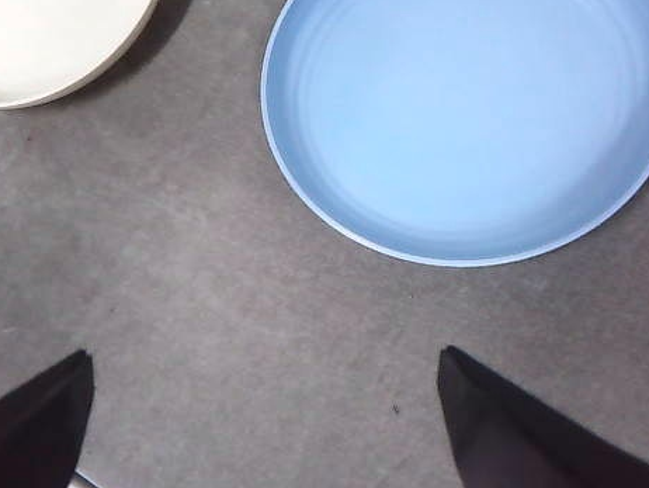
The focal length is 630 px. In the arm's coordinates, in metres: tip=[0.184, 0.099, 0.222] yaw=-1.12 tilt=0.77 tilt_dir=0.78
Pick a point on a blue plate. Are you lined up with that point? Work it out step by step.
Blue plate: at (471, 85)
Spot straight below the gripper: (385, 418)
Gap right in the picture ≈ 0.056 m
Gap up in the picture ≈ 0.170 m
Picture right, in the arm's axes = (cos(yaw), sin(yaw)) = (cos(-1.12), sin(-1.12)) = (0.436, -0.900)
Picture up, in the arm's axes = (-sin(yaw), cos(yaw)) = (0.900, 0.436)
Move = gap right · picture right + gap up · picture up = 0.056 · (0.436, -0.900) + 0.170 · (0.900, 0.436) = (0.177, 0.024) m
Goal = tip + move = (0.184, 0.099) + (0.177, 0.024) = (0.361, 0.123) m
Distance to move = √(0.177² + 0.024²) = 0.179 m
Lined up (within 0.02 m)? 0.179 ≥ 0.02, so no
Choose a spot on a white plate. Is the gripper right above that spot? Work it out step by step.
White plate: at (18, 2)
Spot straight below the gripper: (385, 418)
Gap right in the picture ≈ -0.230 m
Gap up in the picture ≈ 0.268 m
Picture right, in the arm's axes = (cos(yaw), sin(yaw)) = (cos(-1.12), sin(-1.12)) = (0.436, -0.900)
Picture up, in the arm's axes = (-sin(yaw), cos(yaw)) = (0.900, 0.436)
Move = gap right · picture right + gap up · picture up = -0.230 · (0.436, -0.900) + 0.268 · (0.900, 0.436) = (0.141, 0.324) m
Goal = tip + move = (0.184, 0.099) + (0.141, 0.324) = (0.325, 0.423) m
Distance to move = √(0.141² + 0.324²) = 0.353 m
Lined up (within 0.02 m)? 0.353 ≥ 0.02, so no
